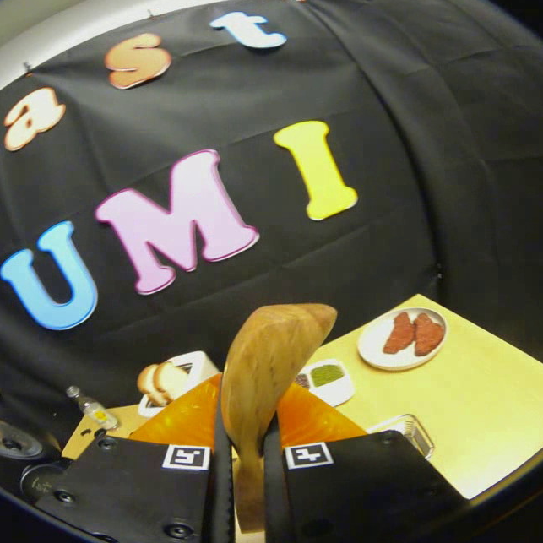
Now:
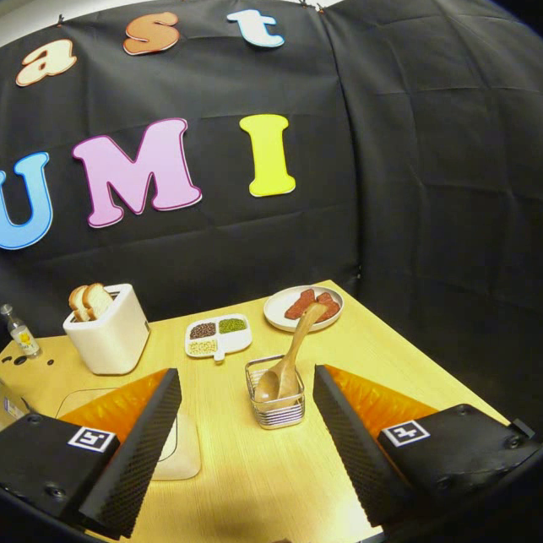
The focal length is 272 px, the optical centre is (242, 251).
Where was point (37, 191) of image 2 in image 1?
[71, 265]
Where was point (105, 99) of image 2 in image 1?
[113, 145]
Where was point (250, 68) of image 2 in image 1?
[262, 75]
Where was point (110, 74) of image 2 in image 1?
[108, 116]
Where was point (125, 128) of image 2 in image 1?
[148, 175]
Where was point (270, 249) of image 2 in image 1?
[348, 274]
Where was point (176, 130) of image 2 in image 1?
[206, 164]
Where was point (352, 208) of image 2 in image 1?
[419, 206]
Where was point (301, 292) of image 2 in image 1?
[394, 318]
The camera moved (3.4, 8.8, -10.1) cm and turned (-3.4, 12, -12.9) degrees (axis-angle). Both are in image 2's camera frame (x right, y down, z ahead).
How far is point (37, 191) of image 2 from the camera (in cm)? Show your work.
Match in image 1: (71, 265)
Lens distortion: too large to triangulate
Depth ≈ 63.1 cm
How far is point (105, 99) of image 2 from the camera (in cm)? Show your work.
Match in image 1: (113, 145)
Lens distortion: too large to triangulate
Depth ≈ 63.9 cm
